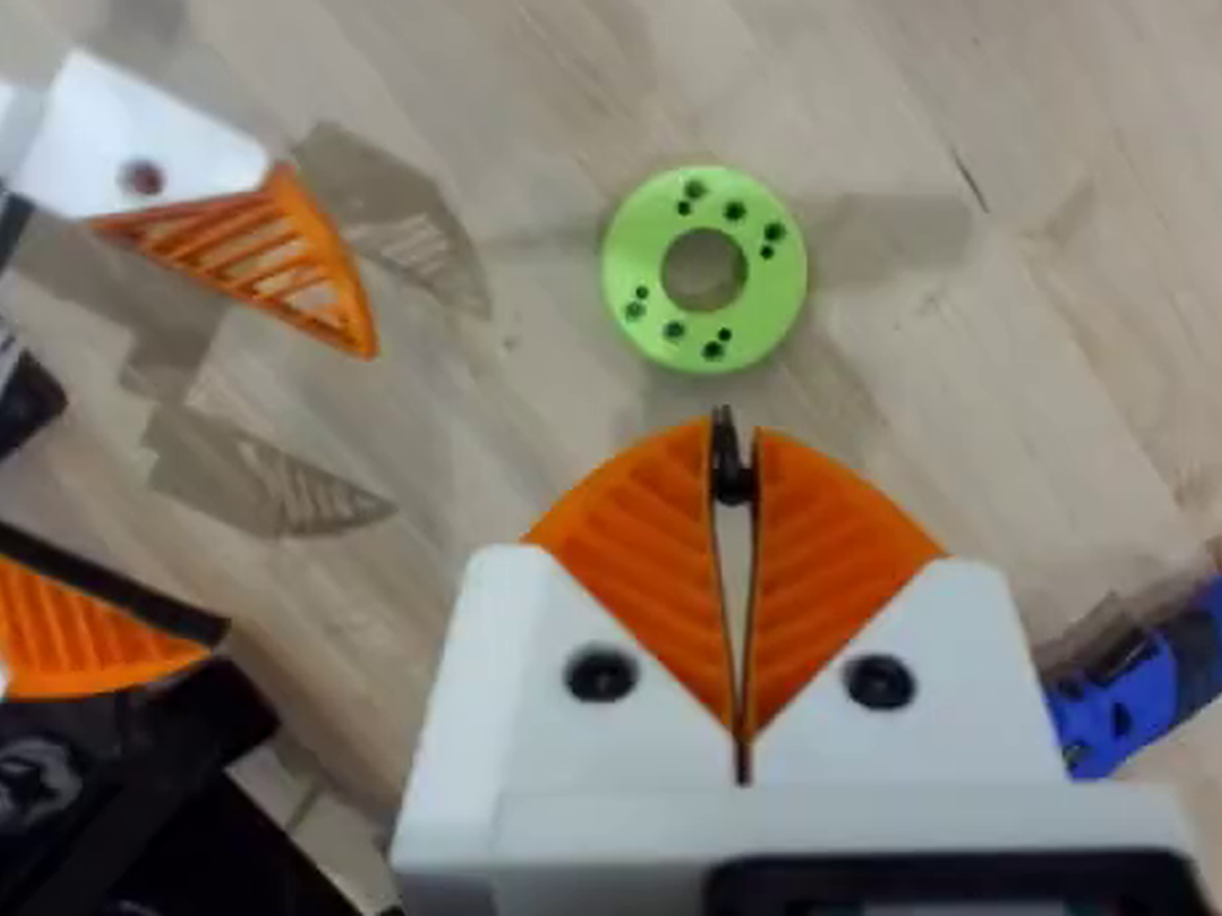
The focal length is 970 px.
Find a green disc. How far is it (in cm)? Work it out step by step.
Location: (696, 198)
Opposite edges: (704, 166), (704, 371)
Apparent span = 371 - 166 = 205 px
True span ≈ 8.7 cm
Depth = focal length × true span / apparent span = 970 × 8.7 / 205 = 41.2 cm
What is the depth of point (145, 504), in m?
0.441
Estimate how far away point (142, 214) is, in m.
0.253
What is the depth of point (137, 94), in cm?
24.6
